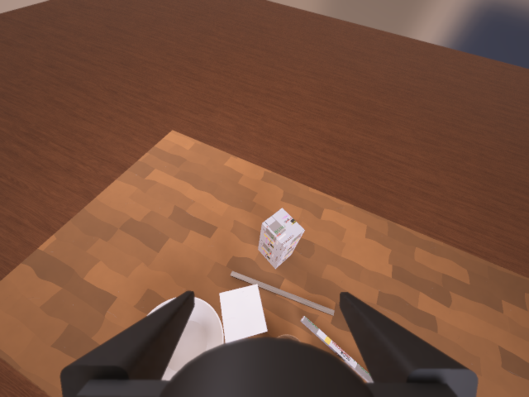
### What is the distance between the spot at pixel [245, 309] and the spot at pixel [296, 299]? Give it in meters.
0.19 meters.

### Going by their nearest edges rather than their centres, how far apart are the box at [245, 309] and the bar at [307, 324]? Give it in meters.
0.08 meters.

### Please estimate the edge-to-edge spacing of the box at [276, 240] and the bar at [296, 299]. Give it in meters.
0.04 meters.

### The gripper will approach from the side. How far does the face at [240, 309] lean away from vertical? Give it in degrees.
90°.

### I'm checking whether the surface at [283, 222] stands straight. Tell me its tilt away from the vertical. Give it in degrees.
90°.

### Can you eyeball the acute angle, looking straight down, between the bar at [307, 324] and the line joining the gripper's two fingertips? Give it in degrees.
40°.

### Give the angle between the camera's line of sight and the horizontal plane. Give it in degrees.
57°.

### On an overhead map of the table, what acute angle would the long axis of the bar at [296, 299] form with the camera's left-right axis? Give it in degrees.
19°.

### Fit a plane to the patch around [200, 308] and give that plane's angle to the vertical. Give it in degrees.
30°.

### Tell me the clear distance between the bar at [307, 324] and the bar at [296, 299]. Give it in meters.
0.02 meters.

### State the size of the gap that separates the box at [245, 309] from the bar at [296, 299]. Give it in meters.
0.03 meters.

